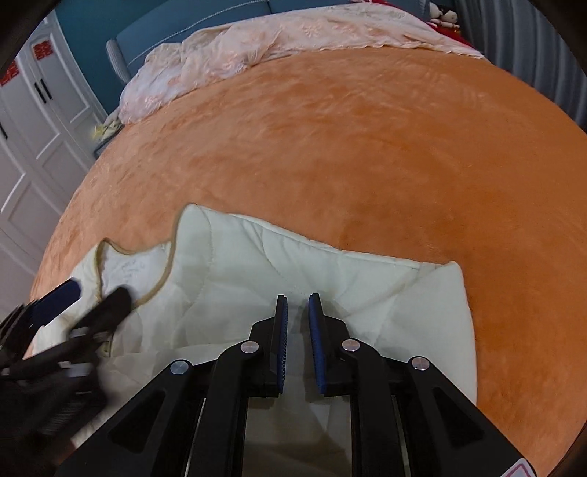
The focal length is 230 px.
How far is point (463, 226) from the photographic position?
0.443 feet

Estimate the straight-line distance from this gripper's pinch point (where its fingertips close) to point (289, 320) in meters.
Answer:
0.011

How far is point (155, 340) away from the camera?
0.128 m

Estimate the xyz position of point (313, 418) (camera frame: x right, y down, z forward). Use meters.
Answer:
(0.009, 0.082, 0.085)

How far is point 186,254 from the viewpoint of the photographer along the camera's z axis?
5.86 inches

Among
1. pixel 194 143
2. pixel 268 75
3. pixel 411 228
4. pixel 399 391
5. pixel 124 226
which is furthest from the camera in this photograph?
pixel 268 75

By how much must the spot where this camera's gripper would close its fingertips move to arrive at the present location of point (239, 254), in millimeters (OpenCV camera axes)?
(-37, -32, 15)

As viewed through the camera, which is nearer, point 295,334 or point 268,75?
point 295,334

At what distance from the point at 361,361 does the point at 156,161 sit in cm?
42.2

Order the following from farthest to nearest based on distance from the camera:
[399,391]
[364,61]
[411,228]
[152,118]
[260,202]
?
[152,118] → [364,61] → [260,202] → [411,228] → [399,391]

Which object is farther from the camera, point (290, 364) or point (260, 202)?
point (260, 202)

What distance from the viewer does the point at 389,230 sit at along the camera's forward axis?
0.150 metres

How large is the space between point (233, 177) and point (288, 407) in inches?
8.46

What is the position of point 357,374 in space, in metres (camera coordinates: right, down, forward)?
(0.020, 0.041, 0.063)

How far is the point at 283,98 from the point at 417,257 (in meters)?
0.345

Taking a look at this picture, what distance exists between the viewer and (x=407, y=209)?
0.155m

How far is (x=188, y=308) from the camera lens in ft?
0.446

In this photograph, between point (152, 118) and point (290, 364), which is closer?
point (290, 364)

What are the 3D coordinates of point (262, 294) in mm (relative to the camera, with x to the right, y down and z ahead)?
(-19, 28, 132)

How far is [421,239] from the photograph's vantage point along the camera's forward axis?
14.0cm

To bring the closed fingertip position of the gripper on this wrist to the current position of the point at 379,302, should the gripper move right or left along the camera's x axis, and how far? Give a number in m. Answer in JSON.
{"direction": "right", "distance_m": 0.043}

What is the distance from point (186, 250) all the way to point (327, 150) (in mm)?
163

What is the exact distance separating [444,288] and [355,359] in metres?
0.065

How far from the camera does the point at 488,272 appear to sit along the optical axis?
11.2 cm

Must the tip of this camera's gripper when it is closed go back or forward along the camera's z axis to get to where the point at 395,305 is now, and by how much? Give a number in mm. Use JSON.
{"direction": "back", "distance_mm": 25}

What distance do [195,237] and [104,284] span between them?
14.5cm

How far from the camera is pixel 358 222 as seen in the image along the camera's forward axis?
0.160m
